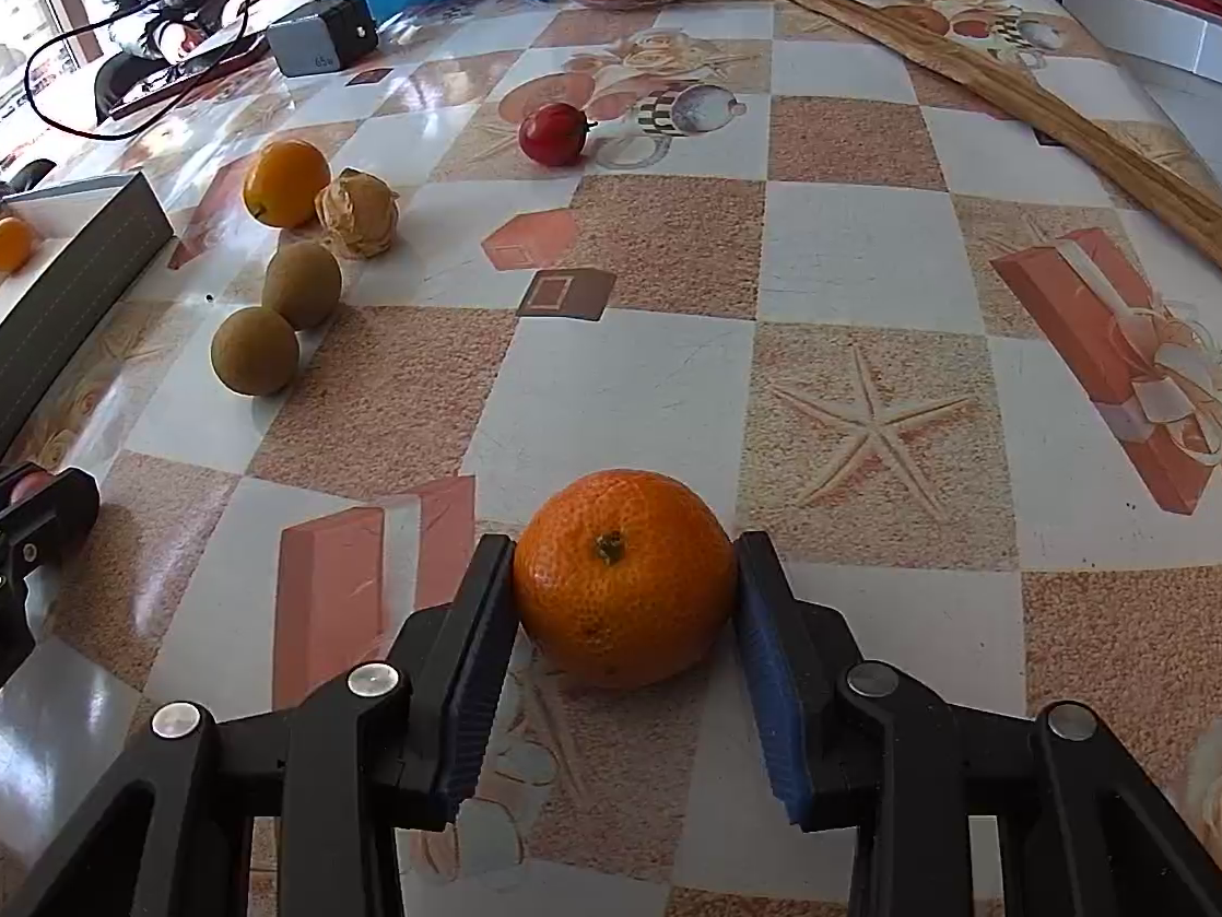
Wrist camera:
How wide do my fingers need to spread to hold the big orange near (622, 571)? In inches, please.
It's about 1.4 in across.
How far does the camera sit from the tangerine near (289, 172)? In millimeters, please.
Its depth is about 221 mm.
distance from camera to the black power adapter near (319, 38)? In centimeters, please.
Approximately 34.4 cm.
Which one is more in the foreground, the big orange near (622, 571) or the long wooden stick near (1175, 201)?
The big orange.
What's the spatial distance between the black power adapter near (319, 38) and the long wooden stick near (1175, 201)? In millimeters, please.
About 438 mm.
